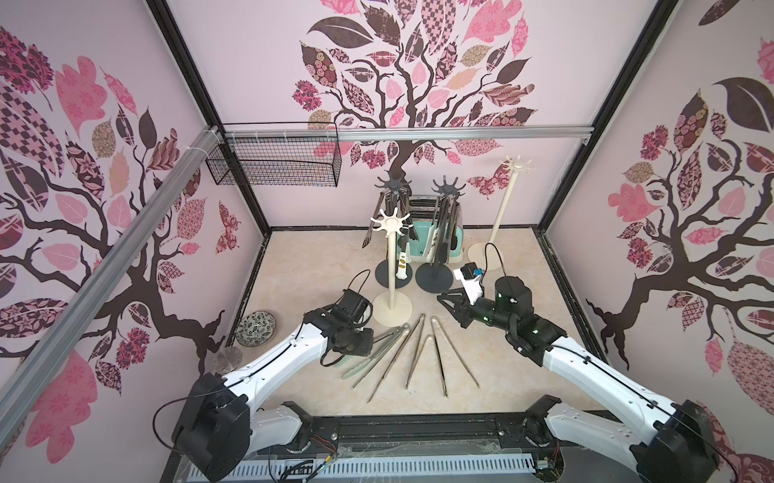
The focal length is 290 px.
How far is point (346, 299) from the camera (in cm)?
66.6
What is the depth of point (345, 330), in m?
0.61
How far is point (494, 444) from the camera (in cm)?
73.9
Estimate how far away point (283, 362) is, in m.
0.48
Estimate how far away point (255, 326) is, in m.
0.93
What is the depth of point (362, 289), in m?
0.77
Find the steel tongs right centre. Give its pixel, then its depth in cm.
(433, 320), 96.6 cm
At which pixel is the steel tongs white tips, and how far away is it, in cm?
(430, 248), 86.1 cm
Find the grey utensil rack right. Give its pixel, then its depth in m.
(437, 277), 1.071 m
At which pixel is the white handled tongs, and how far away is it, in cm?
(405, 257), 73.7 cm
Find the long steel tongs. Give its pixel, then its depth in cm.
(406, 330), 93.8 cm
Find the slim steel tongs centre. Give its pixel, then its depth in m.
(416, 345), 0.895 m
